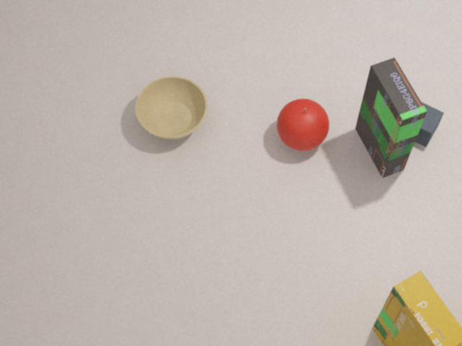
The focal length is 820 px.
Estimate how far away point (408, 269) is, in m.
1.16
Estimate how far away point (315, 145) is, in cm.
121.2
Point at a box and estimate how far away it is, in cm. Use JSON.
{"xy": [389, 117], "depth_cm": 111.2}
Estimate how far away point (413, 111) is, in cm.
107.8
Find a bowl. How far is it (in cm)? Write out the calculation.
Pixel: (171, 107)
Opposite edges: (136, 107), (207, 107)
Apparent size = 207 - 136 = 71 px
Actual size ≈ 10.9 cm
Depth = focal length * actual size / apparent size = 820 * 10.9 / 71 = 125.9 cm
